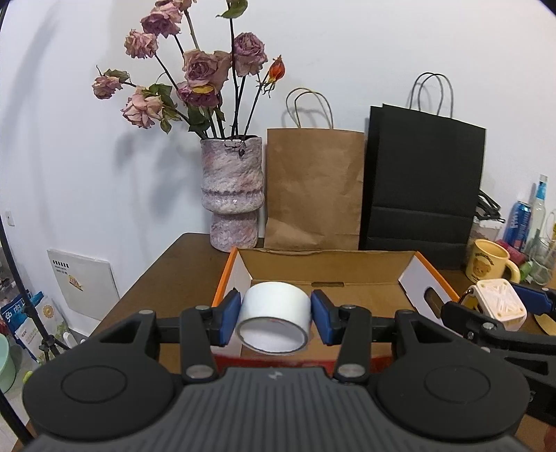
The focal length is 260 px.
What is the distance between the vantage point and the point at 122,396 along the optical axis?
4.3cm

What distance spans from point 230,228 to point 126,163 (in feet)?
1.238

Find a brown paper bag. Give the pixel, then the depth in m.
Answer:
(313, 188), 0.515 m

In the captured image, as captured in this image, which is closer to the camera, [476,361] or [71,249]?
[476,361]

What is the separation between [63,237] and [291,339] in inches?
40.86

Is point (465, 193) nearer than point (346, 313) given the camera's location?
No

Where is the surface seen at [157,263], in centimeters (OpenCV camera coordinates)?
(-24.3, 6.4, 49.0)

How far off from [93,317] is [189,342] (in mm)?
1165

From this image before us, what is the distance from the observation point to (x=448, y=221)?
455 mm

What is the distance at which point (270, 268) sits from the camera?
0.434 meters

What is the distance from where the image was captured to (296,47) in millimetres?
458

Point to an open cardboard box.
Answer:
(327, 266)

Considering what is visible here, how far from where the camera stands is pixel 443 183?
431mm

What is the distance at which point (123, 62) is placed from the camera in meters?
0.495

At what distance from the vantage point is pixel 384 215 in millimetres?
472

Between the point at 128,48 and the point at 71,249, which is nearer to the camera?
the point at 128,48

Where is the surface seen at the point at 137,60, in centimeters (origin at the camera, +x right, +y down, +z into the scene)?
(-36.2, -44.6, 49.1)

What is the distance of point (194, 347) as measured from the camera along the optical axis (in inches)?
2.78

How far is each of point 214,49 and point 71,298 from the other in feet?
3.721

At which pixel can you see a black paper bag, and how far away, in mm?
(422, 181), 439 mm
